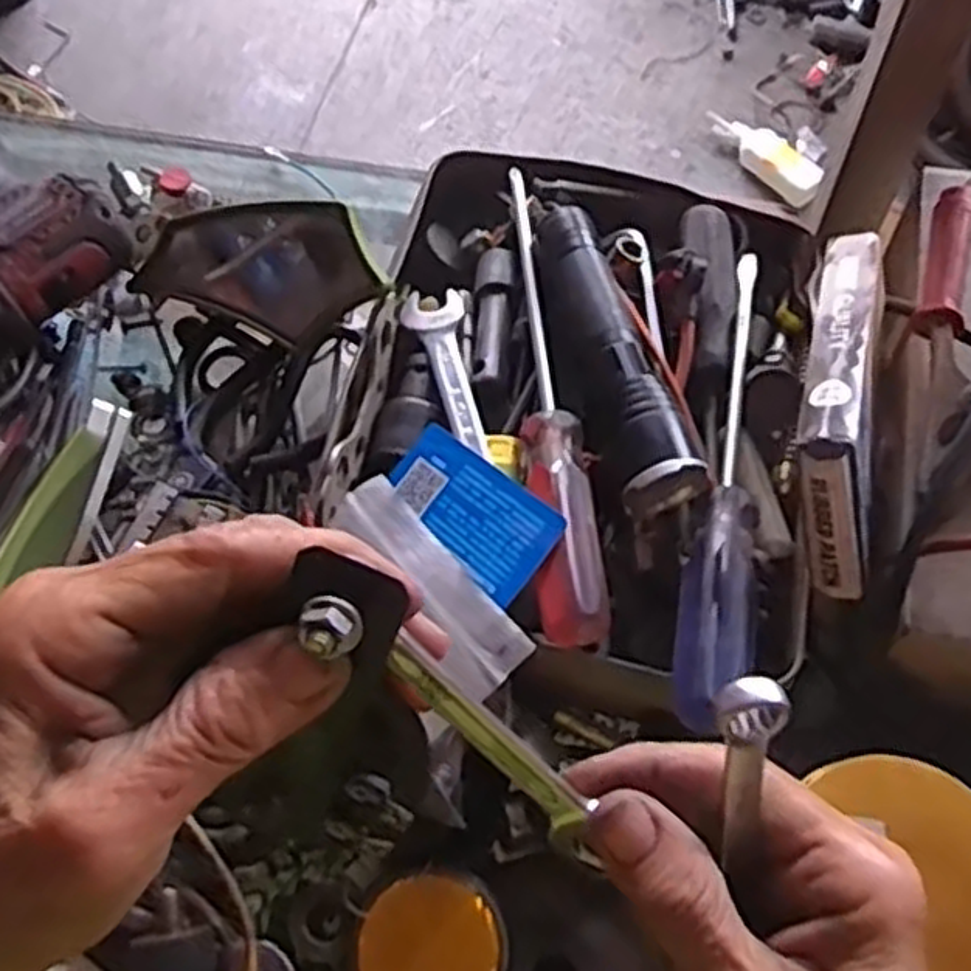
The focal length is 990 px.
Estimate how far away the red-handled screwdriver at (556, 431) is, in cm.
40.6
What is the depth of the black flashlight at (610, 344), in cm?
41.3
